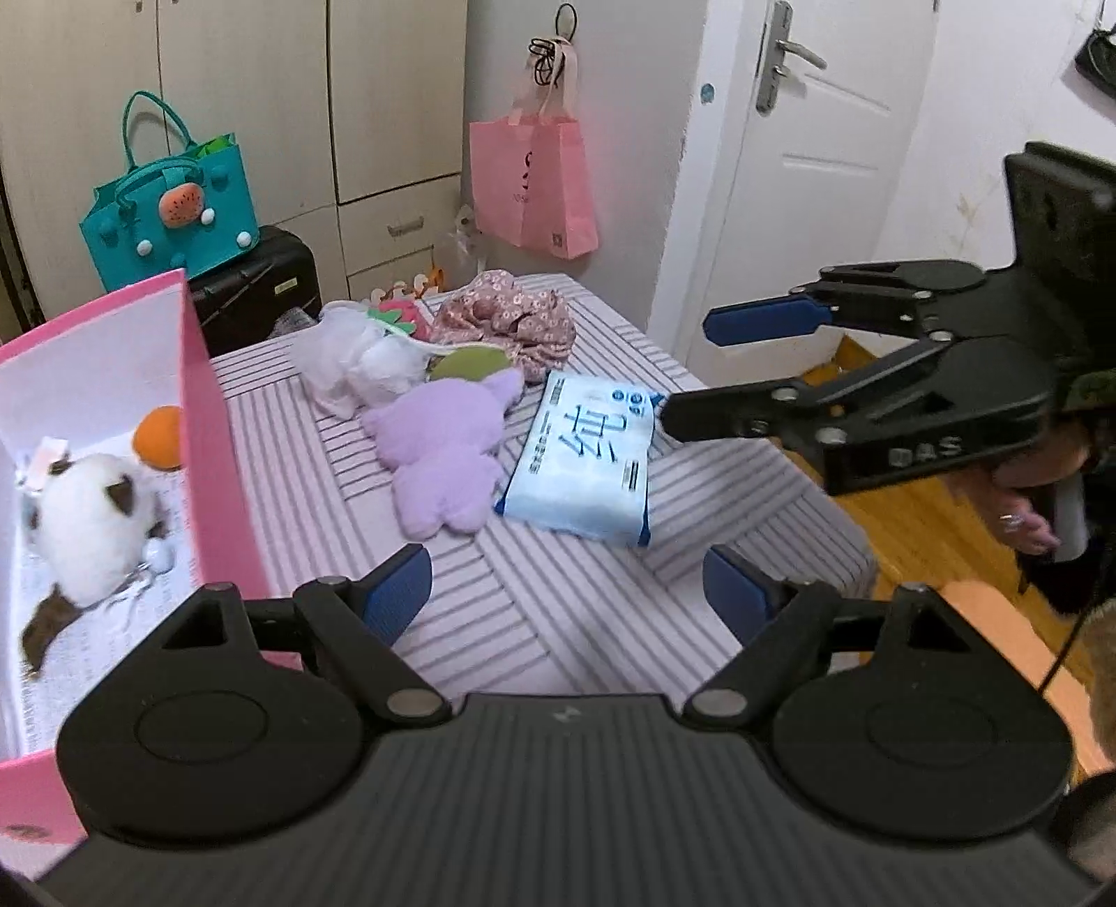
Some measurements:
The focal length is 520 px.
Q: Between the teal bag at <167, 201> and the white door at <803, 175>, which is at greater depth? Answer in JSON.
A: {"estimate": "white door"}
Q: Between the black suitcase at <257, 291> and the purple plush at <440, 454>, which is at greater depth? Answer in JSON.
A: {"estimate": "black suitcase"}
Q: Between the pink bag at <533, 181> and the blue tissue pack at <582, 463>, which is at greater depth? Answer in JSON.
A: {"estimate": "pink bag"}
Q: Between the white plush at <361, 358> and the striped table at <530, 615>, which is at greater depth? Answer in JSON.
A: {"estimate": "white plush"}
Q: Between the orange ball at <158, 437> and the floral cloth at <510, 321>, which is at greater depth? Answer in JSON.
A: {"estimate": "floral cloth"}
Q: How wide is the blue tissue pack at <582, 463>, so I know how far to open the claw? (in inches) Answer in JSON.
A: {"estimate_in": 2.9}
